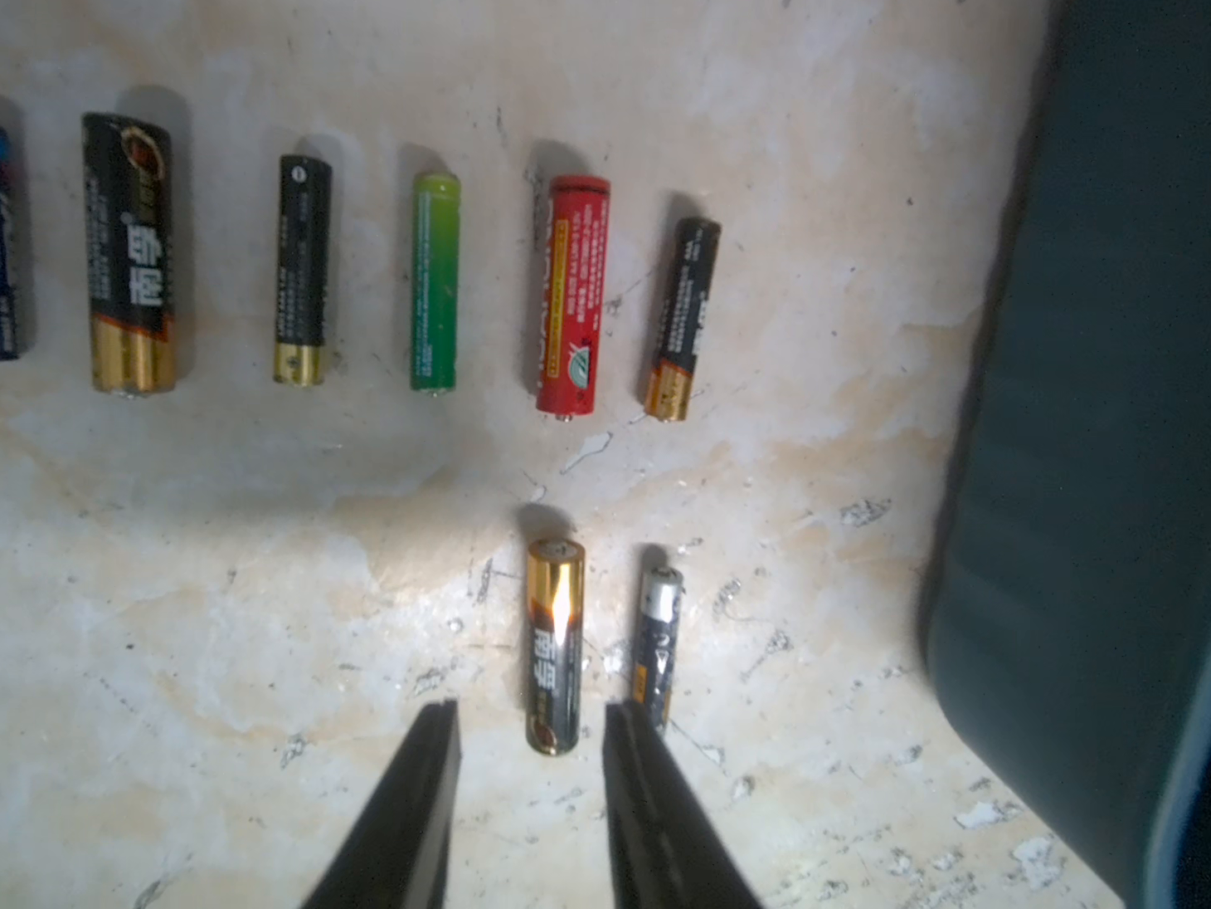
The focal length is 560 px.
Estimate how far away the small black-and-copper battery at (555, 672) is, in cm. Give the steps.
True size ≈ 5.0 cm
Edge pixels: (555, 755), (556, 538)
Size in the image = √((556 - 555)² + (755 - 538)²) = 217 px
Depth = focal length × true size / size in the image = 560 × 5.0 / 217 = 12.9 cm
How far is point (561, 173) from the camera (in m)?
0.13
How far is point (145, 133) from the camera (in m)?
0.10
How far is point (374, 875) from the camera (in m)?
0.06
